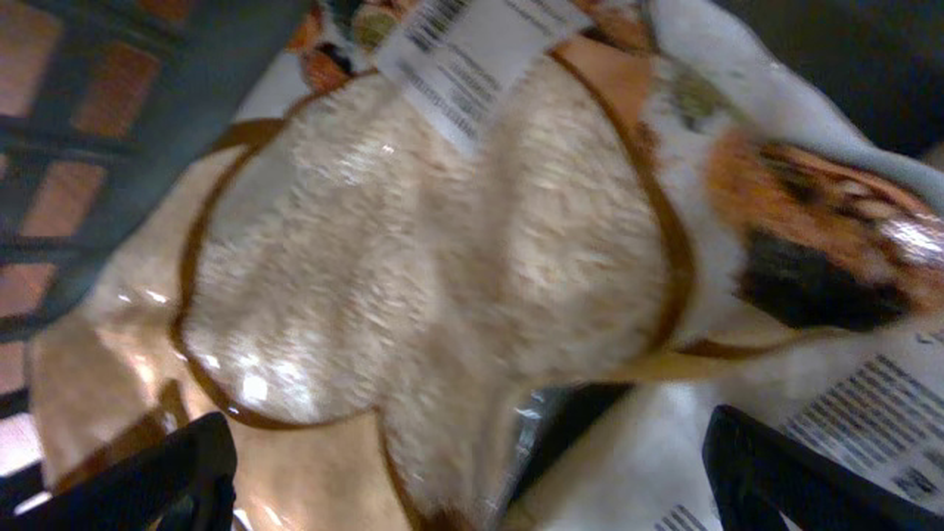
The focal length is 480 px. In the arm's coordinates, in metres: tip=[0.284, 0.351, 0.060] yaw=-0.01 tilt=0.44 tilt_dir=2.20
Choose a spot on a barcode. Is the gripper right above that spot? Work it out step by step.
Barcode: pixel (434, 21)
Spot straight below the gripper: (469, 435)
Offset right in the image ≈ -0.019 m
Offset up in the image ≈ 0.092 m
Image right, in the arm's axes = (cos(yaw), sin(yaw)) = (cos(-0.01), sin(-0.01)) = (1.000, -0.010)
Image up, in the arm's axes = (-sin(yaw), cos(yaw)) = (0.010, 1.000)
Move = offset right * image right + offset up * image up = -0.019 * (1.000, -0.010) + 0.092 * (0.010, 1.000) = (-0.018, 0.092) m
New position = tip + move = (0.284, 0.351) + (-0.018, 0.092) = (0.266, 0.443) m
Length of the move = sqrt((-0.018)^2 + 0.092^2) = 0.094 m
Lined up (within 0.02 m)? 0.094 >= 0.02, so no
